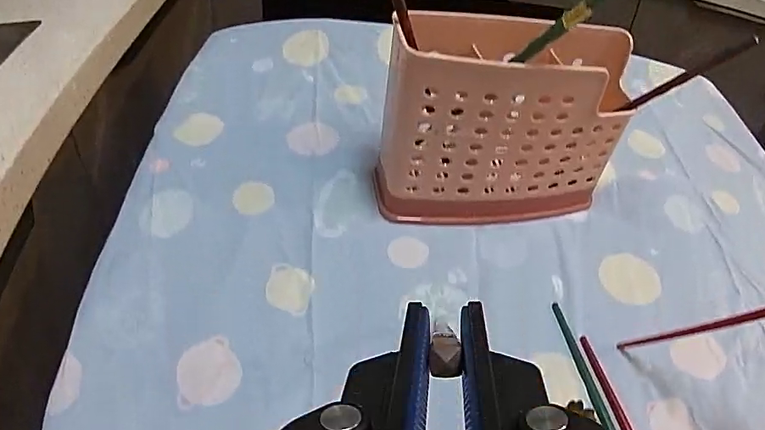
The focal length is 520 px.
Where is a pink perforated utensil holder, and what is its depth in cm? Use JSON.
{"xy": [500, 131], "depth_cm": 34.9}
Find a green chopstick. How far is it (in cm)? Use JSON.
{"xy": [583, 369], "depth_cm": 32.2}
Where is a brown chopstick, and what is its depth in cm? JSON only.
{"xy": [445, 358], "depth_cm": 12.2}
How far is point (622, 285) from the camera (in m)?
0.384
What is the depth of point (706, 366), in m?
0.336
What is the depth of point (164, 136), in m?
0.416
